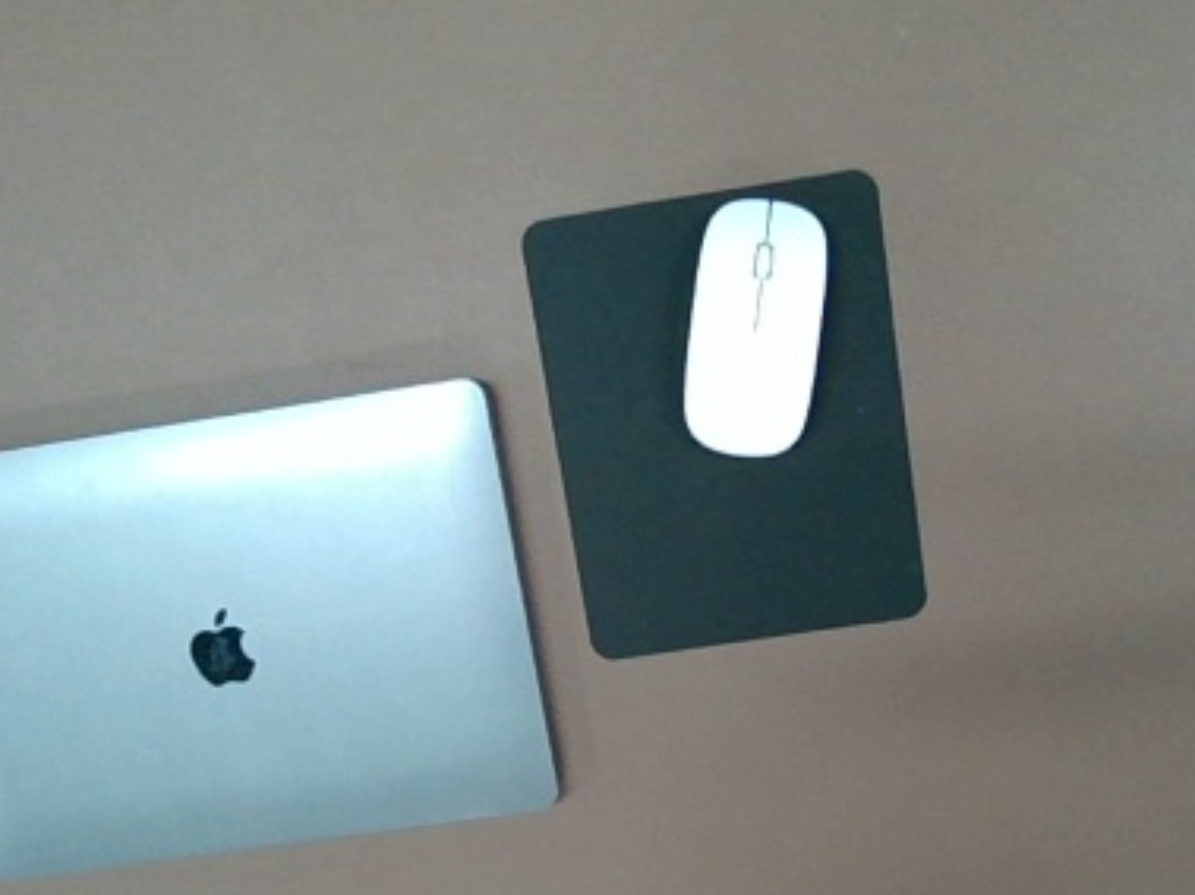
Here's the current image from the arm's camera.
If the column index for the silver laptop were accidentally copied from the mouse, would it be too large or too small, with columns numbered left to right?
too large
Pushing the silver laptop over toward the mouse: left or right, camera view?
right
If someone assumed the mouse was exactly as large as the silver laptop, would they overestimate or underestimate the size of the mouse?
overestimate
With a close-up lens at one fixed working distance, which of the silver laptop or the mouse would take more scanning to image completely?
the silver laptop
